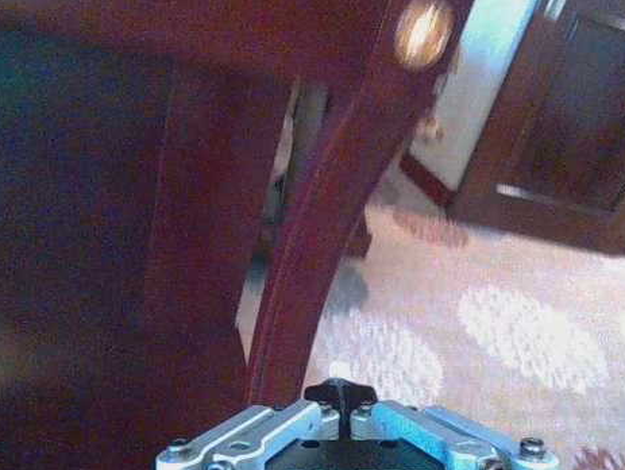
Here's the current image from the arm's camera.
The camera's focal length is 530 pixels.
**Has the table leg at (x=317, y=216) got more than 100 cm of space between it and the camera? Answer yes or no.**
no

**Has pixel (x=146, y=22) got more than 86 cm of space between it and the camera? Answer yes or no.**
no

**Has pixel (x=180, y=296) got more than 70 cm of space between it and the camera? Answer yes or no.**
yes

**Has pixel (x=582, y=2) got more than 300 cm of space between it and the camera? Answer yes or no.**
no

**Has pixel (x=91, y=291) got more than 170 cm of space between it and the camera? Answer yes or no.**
no

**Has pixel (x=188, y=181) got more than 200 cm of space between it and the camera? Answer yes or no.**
no

